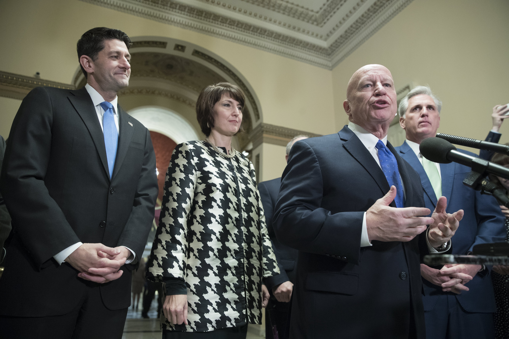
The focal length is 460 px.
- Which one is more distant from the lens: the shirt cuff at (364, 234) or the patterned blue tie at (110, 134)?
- It's the patterned blue tie.
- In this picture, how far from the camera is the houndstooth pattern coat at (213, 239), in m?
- About 1.773 m from the camera.
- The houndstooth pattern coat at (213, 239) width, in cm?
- Just about 44.6 cm.
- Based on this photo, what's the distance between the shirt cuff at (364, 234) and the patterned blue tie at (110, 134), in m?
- Looks like 1.032 m.
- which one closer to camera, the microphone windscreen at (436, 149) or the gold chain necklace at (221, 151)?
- The microphone windscreen sits closer.
